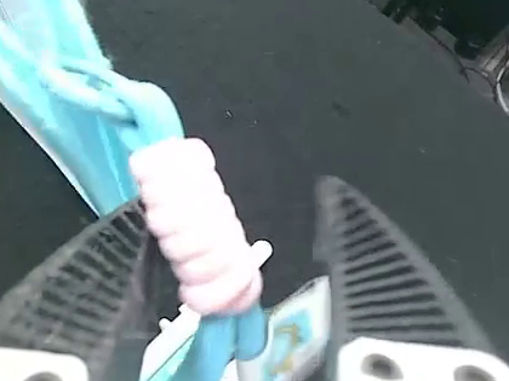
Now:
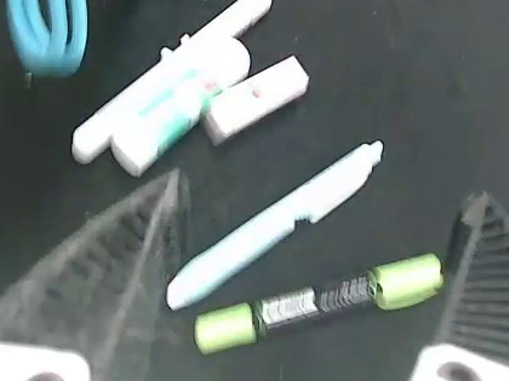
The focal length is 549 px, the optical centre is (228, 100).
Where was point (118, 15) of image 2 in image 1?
hidden
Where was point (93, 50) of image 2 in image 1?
hidden
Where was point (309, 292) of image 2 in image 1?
out of view
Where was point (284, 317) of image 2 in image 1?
out of view
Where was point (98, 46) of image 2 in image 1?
hidden
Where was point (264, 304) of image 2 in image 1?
out of view
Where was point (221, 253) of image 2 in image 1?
out of view
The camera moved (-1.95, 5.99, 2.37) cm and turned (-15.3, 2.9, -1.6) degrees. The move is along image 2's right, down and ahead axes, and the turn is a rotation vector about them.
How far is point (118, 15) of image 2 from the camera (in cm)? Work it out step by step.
In image 1: hidden, so can't triangulate
Estimated depth ~ 28.6 cm
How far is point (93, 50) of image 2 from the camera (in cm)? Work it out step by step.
In image 1: hidden, so can't triangulate
Estimated depth ~ 27.6 cm
